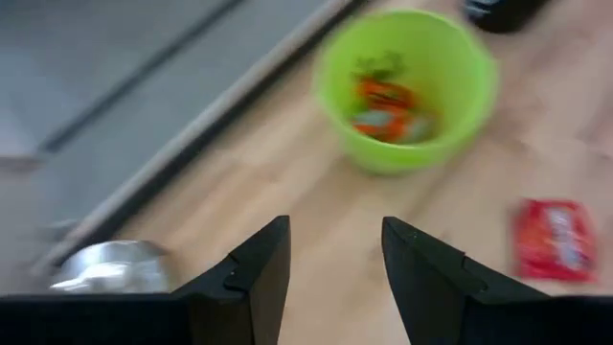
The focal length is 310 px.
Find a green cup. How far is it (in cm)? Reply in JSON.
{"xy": [407, 86], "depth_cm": 36.6}
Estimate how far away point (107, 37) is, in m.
1.64
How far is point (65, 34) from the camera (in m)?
1.68
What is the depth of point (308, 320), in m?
0.32
